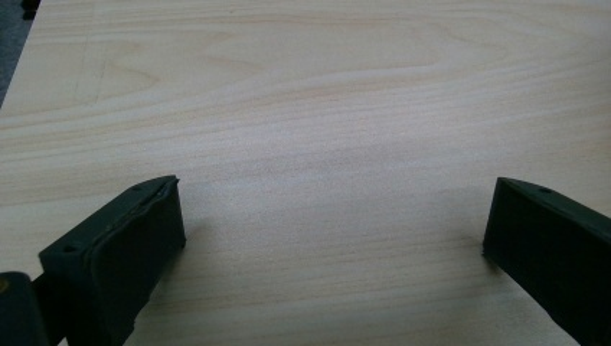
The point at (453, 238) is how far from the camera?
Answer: Approximately 3.9 in.
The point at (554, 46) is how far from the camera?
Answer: Approximately 5.4 in.
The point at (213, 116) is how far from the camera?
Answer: Approximately 4.8 in.
